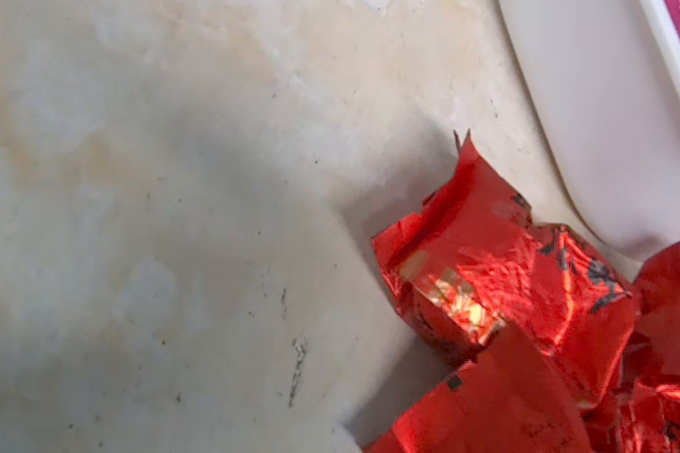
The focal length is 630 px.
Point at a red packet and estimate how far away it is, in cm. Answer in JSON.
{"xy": [479, 270], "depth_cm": 17.4}
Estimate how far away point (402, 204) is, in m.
0.206
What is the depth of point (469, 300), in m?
0.173
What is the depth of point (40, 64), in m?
0.161
